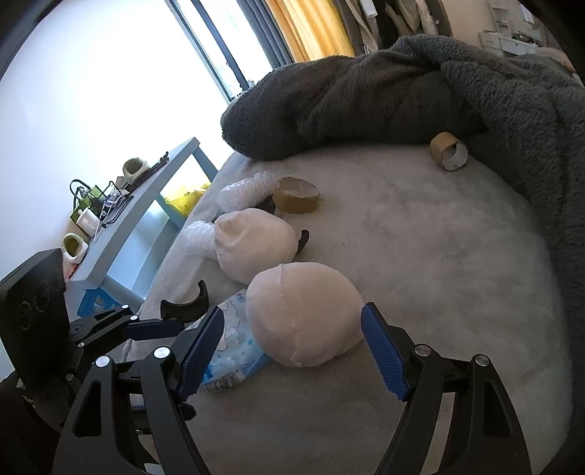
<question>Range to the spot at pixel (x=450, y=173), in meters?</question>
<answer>0.203 m</answer>
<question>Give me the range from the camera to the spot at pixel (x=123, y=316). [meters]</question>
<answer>0.156 m</answer>
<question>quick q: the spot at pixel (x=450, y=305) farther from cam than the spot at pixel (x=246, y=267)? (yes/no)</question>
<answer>No</answer>
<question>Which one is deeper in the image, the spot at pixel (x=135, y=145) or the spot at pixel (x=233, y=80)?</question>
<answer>The spot at pixel (x=233, y=80)</answer>
